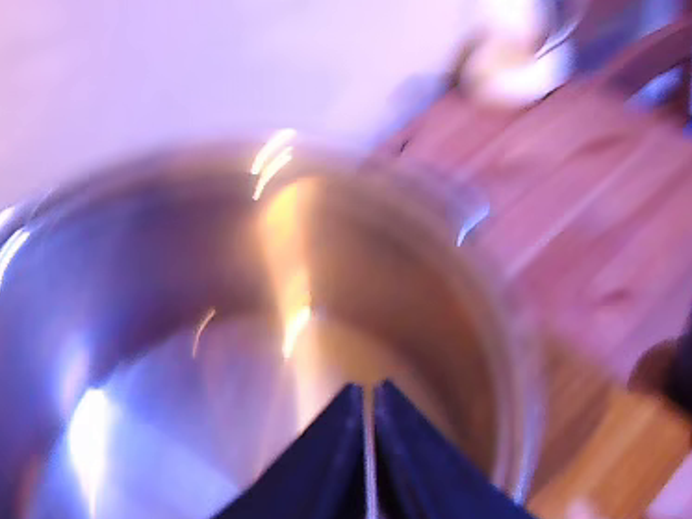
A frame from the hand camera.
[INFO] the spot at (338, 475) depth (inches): 4.0
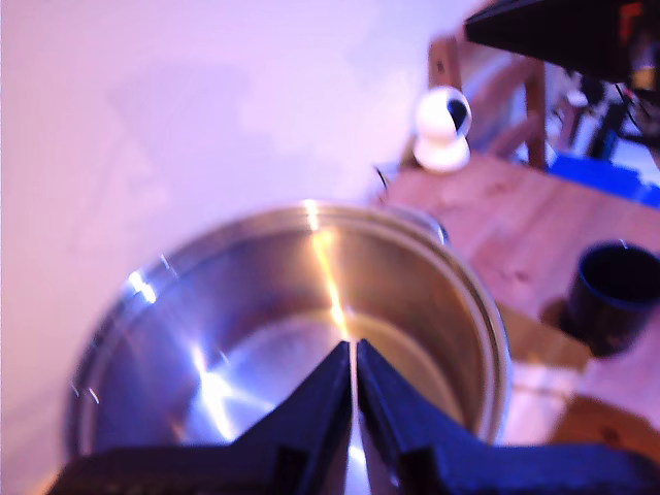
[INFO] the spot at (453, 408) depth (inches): 11.4
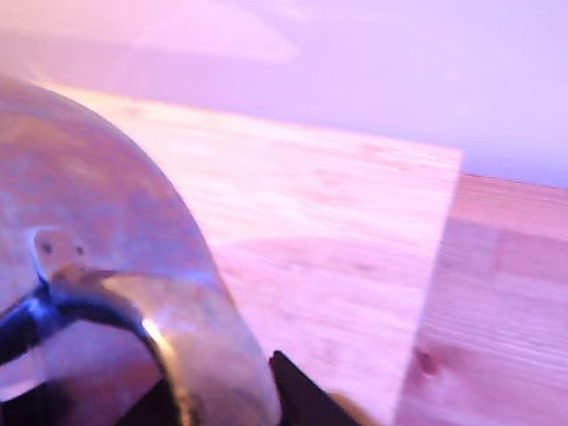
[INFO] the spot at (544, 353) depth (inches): 15.9
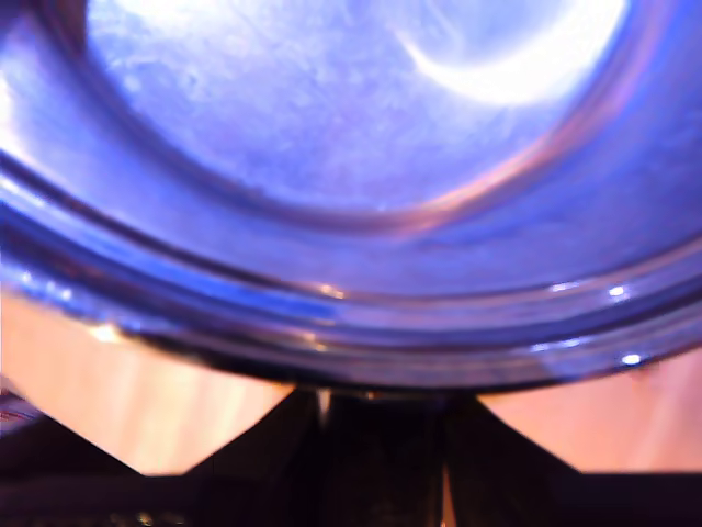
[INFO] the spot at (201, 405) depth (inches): 11.1
